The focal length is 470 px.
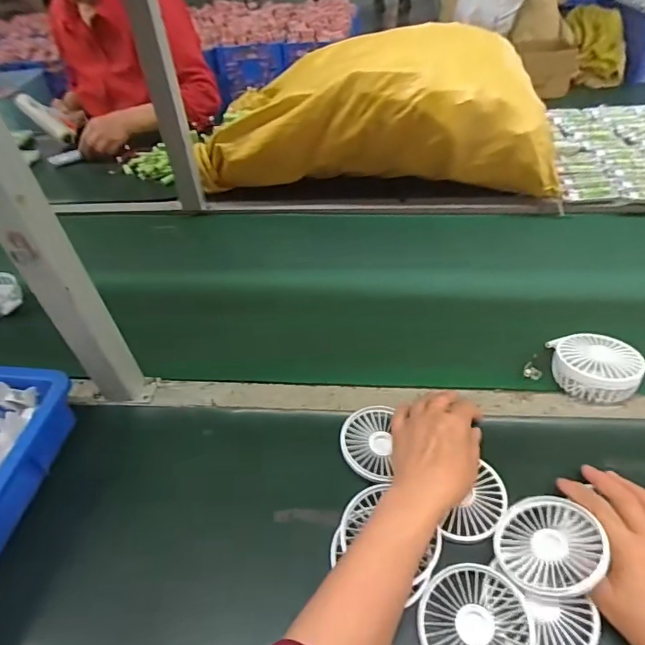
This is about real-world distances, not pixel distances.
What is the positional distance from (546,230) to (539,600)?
62.9 centimetres

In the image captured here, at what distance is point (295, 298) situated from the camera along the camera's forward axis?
2.631 ft

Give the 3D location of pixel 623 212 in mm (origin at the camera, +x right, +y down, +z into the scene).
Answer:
(512, -187, 800)

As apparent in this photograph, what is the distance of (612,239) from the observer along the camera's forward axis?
0.807 metres

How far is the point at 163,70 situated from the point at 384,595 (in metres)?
0.813

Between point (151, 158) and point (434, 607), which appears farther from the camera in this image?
point (151, 158)

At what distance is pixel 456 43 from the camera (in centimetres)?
85.3

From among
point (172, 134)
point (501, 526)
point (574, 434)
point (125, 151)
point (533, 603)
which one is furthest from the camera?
point (125, 151)

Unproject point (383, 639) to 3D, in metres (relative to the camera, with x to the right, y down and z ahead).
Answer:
(0.047, 0.244, 0.363)

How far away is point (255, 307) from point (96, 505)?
14.12 inches

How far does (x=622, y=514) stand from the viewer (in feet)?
1.336

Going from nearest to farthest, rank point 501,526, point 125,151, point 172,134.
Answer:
point 501,526 → point 172,134 → point 125,151

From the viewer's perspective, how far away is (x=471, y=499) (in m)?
0.454

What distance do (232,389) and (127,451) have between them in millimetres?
155

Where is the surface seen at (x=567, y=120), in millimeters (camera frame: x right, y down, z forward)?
(539, -444, 1038)

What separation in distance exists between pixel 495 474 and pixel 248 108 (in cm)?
93.7

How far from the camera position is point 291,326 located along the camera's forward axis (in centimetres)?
78.4

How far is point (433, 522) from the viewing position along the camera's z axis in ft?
1.286

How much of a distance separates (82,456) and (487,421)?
448 millimetres

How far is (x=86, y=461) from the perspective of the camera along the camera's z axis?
20.99 inches

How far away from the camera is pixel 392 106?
30.68 inches

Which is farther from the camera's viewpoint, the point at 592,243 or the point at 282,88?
the point at 282,88

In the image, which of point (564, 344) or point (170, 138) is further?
point (170, 138)
